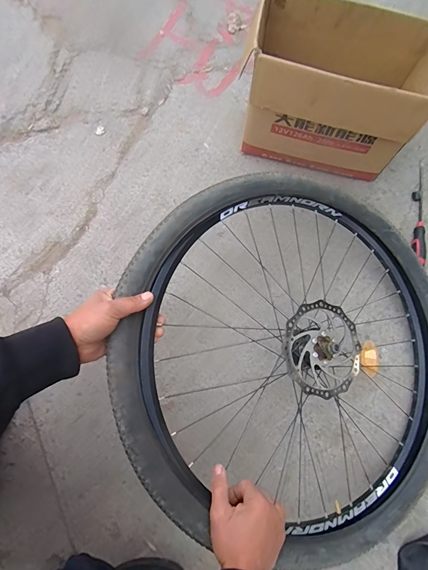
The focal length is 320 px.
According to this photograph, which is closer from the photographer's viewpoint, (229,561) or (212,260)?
(229,561)

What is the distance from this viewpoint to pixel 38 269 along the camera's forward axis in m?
0.70

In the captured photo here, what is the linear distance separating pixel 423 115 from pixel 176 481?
726mm

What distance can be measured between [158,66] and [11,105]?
38.7cm

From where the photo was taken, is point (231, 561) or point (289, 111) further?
point (289, 111)

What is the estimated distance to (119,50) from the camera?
0.88m

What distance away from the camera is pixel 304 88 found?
0.57 m

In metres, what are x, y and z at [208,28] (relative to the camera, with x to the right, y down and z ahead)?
(-0.013, -0.731, 0.916)

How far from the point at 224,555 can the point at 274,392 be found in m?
0.29

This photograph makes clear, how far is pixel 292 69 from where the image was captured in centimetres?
55.0

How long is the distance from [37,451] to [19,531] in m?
0.13

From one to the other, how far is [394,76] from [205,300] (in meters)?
0.65

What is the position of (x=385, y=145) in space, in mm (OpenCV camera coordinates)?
(362, -295, 658)

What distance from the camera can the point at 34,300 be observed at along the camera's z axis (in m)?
0.67

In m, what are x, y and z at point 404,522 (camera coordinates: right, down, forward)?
(0.348, 0.435, 0.558)

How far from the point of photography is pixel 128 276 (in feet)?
1.47

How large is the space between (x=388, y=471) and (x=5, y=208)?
95.1 centimetres

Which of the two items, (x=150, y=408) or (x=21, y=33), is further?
(x=21, y=33)

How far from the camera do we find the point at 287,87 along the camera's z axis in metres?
0.58

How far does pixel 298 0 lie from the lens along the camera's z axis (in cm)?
62.3

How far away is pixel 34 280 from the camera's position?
68.9 cm

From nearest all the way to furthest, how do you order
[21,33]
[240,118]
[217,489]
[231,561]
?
[231,561], [217,489], [240,118], [21,33]

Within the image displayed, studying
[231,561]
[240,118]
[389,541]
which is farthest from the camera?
[240,118]
